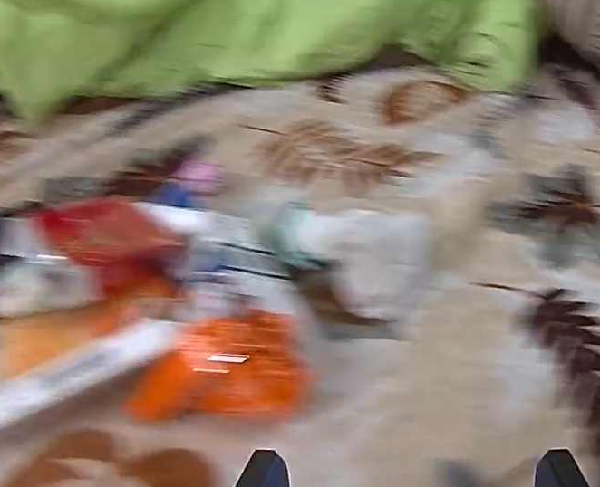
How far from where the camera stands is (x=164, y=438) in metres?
0.25

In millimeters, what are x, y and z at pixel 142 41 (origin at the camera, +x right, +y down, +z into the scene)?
(-181, -225, 576)

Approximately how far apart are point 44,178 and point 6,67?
0.15 m

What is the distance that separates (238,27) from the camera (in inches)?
24.41

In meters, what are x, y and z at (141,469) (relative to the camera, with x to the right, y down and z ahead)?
(-0.076, 0.099, 0.233)

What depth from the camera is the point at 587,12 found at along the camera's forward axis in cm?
64.4

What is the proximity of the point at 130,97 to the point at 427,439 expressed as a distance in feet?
1.63

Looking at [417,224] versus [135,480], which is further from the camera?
[417,224]

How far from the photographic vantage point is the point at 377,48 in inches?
28.13

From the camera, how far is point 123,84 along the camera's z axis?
578 mm

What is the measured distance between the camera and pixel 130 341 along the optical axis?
22.6 cm

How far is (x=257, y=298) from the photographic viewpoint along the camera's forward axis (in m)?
0.29

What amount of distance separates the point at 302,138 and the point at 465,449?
0.35 meters

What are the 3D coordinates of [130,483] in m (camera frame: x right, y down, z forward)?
(-0.080, 0.103, 0.225)

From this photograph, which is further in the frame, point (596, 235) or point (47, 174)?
point (47, 174)

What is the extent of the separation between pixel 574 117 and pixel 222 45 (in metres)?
0.43

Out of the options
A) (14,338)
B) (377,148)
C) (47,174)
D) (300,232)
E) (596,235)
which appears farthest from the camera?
(377,148)

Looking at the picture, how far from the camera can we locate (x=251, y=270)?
12.22 inches

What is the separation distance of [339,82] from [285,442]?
49.9 cm

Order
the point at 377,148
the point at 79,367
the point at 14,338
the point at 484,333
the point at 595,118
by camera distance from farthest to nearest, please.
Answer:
1. the point at 595,118
2. the point at 377,148
3. the point at 484,333
4. the point at 14,338
5. the point at 79,367

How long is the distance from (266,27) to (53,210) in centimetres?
42.8

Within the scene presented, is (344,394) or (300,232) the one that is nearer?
(344,394)

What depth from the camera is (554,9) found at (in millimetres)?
699
